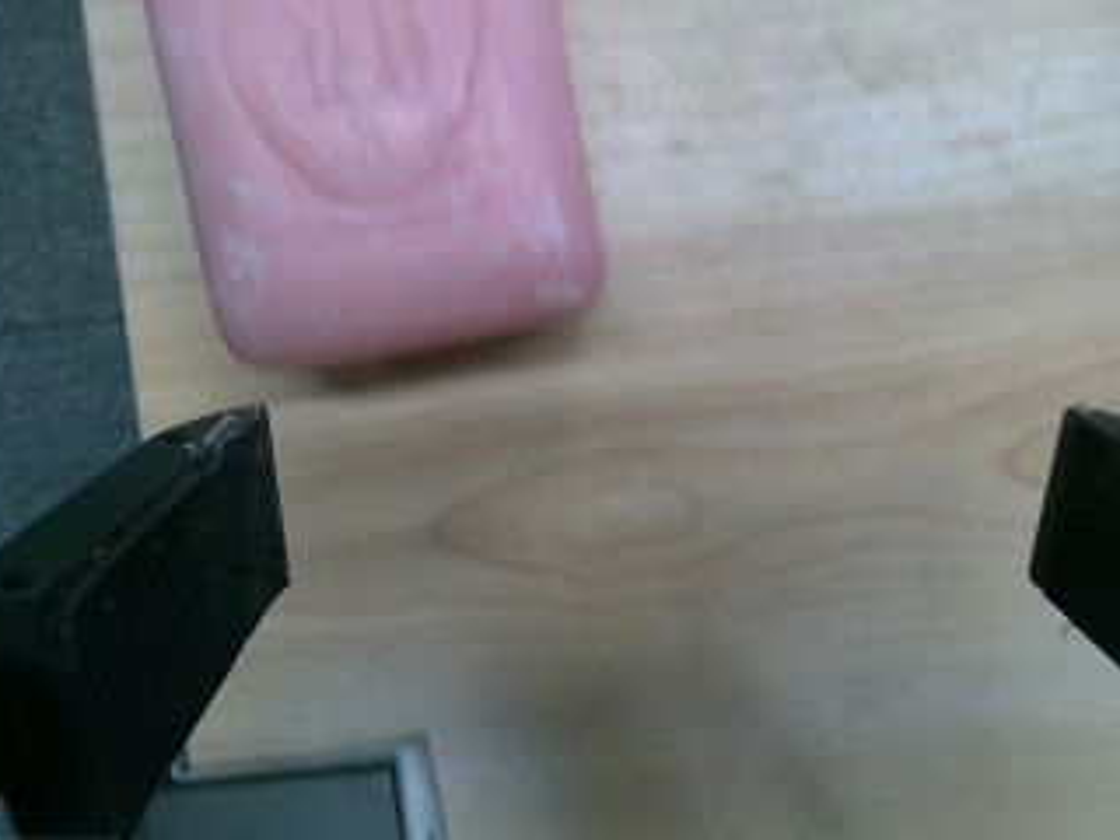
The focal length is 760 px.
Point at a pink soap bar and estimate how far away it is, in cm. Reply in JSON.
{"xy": [393, 166], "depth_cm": 9.3}
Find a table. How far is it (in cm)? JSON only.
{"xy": [817, 351], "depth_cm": 12.7}
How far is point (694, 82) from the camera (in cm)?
12.3
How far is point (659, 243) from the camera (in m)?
0.125
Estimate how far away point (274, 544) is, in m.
0.089
